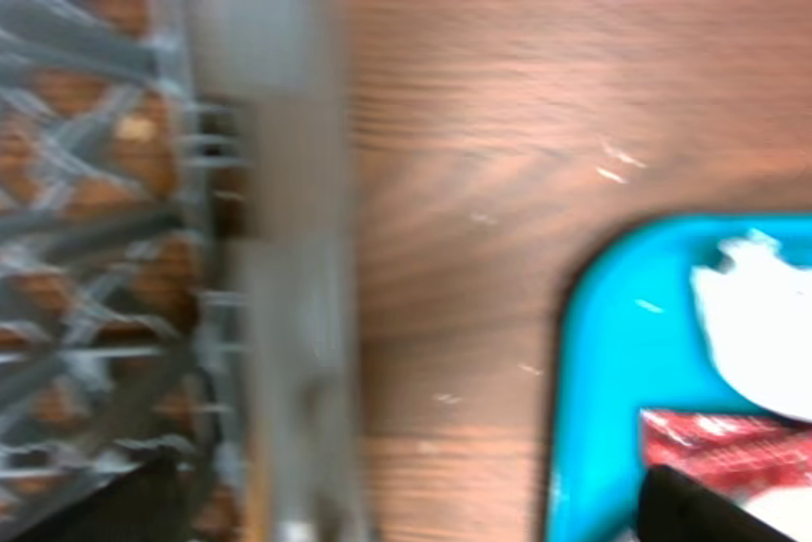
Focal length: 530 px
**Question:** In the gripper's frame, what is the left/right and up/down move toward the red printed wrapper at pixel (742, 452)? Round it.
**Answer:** Right: 14 cm and down: 8 cm.

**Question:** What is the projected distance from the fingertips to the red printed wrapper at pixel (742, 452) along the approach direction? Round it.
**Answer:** 10 cm.

